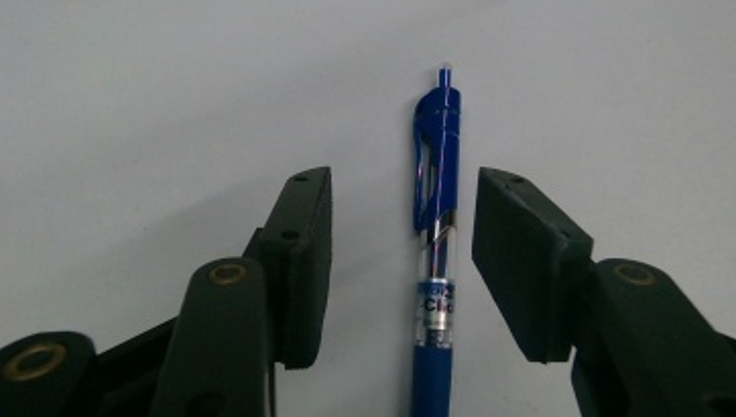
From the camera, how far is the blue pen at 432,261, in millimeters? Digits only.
141

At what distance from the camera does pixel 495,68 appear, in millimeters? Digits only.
165

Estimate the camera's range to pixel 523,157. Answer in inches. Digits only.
6.3

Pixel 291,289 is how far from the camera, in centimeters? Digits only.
7.6

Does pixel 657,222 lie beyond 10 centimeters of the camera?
Yes

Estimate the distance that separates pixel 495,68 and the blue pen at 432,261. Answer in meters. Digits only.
0.079

